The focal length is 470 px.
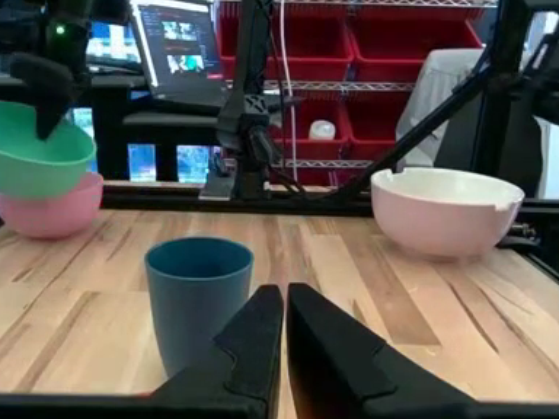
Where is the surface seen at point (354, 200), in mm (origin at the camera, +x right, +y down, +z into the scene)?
(123, -15, 805)

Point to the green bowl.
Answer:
[28,149]

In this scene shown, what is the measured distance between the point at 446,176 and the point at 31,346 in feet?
1.874

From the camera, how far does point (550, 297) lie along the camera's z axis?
540 mm

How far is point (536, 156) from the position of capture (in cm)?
164.9

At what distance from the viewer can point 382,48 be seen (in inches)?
86.07

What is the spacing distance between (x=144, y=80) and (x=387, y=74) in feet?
4.461

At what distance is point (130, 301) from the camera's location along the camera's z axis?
1.539 ft

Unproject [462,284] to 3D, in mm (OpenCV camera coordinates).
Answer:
(208, 87, 557)

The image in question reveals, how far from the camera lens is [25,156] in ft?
1.974

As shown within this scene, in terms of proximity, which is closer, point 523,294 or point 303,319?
point 303,319

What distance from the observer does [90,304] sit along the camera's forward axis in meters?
0.457

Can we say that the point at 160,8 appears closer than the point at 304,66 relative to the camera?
Yes

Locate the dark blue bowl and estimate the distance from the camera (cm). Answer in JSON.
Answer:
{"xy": [198, 301], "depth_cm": 29.7}

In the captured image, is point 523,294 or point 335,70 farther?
point 335,70

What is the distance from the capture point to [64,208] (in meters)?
0.571

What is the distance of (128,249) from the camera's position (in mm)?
598

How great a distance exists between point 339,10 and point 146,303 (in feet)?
6.187

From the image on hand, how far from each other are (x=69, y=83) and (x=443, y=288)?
18.66 inches

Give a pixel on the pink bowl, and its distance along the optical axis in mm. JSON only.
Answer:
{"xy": [51, 205], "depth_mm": 558}
